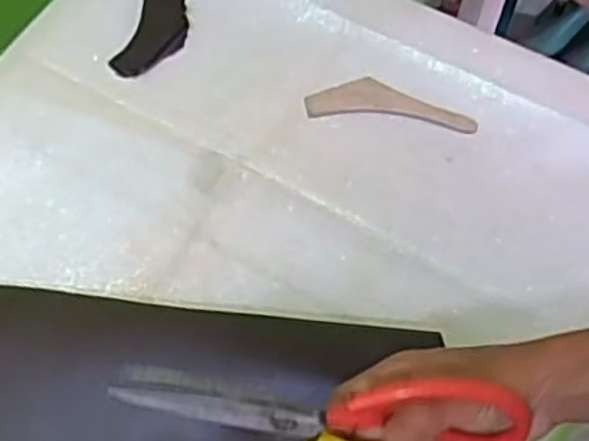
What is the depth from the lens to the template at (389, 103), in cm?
77.6
